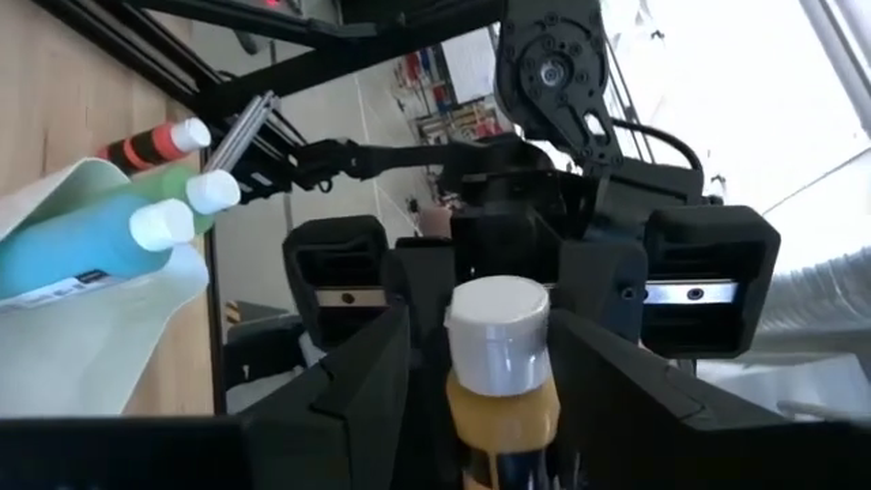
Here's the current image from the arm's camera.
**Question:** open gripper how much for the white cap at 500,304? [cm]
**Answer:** I'd say 2.3 cm.

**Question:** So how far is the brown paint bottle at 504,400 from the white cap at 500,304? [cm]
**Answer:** 2.4 cm or so.

